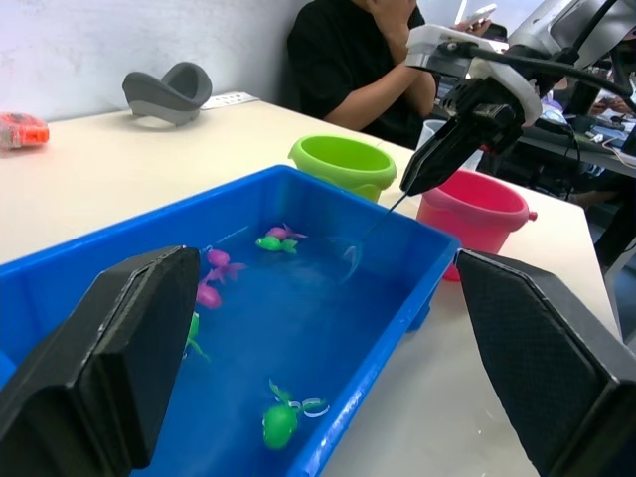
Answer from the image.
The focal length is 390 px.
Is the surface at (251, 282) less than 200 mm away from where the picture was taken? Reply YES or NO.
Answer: NO.
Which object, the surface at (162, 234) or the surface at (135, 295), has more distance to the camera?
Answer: The surface at (162, 234).
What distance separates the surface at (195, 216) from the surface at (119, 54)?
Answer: Approx. 543 mm.
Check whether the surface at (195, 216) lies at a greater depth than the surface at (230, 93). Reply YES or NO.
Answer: NO.
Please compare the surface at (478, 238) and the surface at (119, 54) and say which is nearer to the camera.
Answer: The surface at (478, 238).
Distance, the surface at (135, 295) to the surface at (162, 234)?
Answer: Approx. 233 mm.
